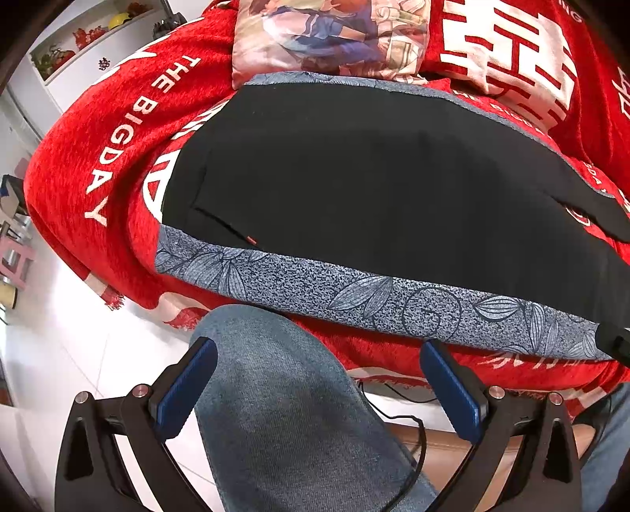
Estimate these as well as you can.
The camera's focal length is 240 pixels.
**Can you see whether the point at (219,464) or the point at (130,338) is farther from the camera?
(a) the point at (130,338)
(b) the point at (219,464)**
a

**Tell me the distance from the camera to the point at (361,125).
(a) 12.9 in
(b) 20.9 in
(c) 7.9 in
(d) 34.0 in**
c

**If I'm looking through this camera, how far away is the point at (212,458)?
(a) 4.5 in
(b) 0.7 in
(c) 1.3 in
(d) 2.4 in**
a

